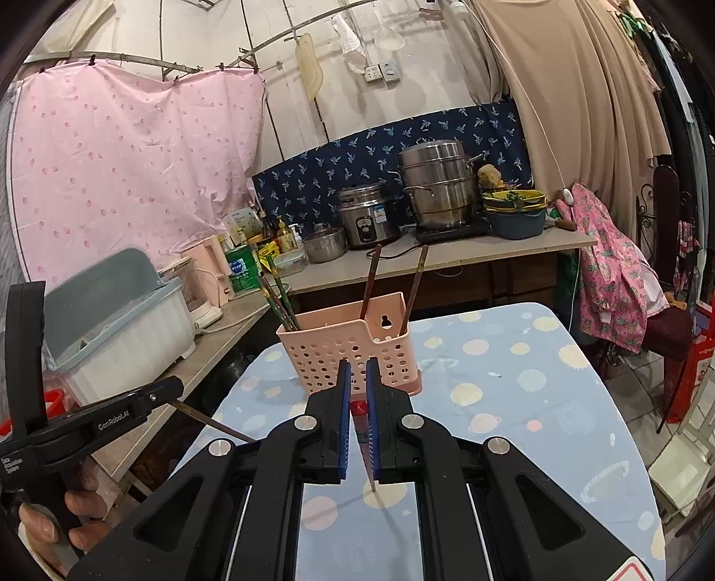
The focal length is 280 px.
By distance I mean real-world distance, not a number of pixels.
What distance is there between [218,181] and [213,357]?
970 millimetres

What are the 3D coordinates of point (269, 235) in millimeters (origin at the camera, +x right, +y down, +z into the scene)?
(-453, -326, 1321)

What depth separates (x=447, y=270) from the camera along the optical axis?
877 millimetres

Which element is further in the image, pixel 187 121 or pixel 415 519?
pixel 187 121

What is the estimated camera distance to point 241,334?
0.665 meters

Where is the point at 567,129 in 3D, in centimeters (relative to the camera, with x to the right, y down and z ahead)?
(91.1, -75.0, 77.5)

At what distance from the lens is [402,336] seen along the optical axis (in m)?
0.365

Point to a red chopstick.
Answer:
(363,429)

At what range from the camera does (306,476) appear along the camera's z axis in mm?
66

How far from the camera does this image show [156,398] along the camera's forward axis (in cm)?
15.3

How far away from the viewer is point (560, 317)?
36.11 inches

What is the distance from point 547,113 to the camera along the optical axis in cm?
78.0

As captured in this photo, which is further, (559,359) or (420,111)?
(420,111)

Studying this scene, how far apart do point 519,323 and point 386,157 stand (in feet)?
3.408

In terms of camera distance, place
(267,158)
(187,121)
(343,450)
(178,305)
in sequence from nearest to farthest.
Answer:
(343,450), (178,305), (187,121), (267,158)

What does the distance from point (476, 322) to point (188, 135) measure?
1.360 m

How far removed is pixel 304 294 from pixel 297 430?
3.280ft

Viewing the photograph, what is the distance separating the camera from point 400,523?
0.717 feet
